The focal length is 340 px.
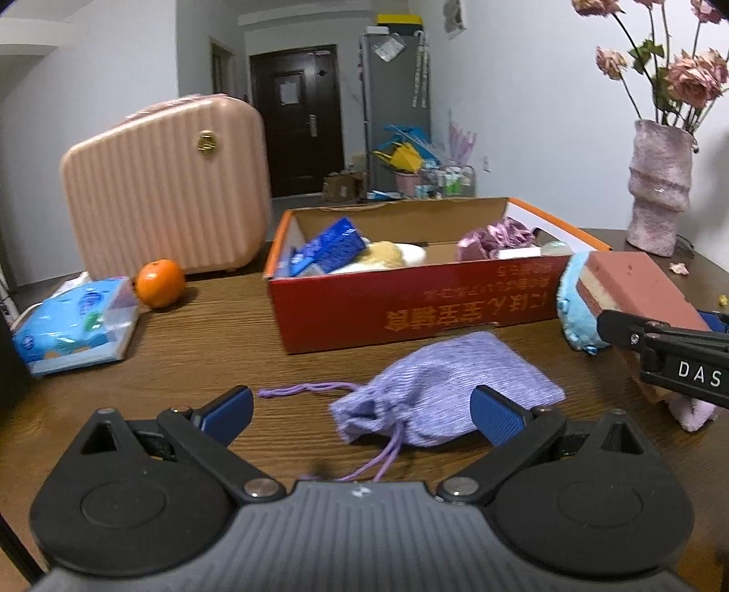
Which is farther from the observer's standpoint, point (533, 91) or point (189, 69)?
point (189, 69)

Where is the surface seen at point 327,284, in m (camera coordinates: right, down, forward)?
(-0.026, -0.015, 0.250)

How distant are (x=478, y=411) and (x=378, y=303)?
148 mm

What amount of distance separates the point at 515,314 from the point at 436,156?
7.137ft

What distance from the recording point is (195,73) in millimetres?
2168

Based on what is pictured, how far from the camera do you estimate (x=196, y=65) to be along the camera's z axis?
2148 mm

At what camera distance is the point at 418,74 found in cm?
241.5

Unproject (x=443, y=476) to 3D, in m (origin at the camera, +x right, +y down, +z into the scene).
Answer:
(0.046, 0.098, 0.174)

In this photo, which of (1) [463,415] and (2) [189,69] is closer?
(1) [463,415]

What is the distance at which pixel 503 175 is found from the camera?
151.4 cm

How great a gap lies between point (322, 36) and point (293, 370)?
189.44 inches

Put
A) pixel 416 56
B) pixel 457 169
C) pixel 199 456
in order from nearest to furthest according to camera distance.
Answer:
pixel 199 456 < pixel 457 169 < pixel 416 56

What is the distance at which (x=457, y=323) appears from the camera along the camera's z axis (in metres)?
0.29

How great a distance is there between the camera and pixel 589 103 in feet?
2.51

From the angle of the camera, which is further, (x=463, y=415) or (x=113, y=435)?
(x=463, y=415)

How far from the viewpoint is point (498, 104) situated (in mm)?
1399

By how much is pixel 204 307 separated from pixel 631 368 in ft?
1.33

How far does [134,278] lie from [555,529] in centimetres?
52.8

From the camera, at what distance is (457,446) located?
0.631 feet

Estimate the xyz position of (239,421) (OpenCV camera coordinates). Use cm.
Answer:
(-4.9, 4.6, 12.3)

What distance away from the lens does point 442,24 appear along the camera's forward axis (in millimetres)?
1794

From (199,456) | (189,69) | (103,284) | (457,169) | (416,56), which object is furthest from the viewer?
(416,56)

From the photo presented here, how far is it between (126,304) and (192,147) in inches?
7.91
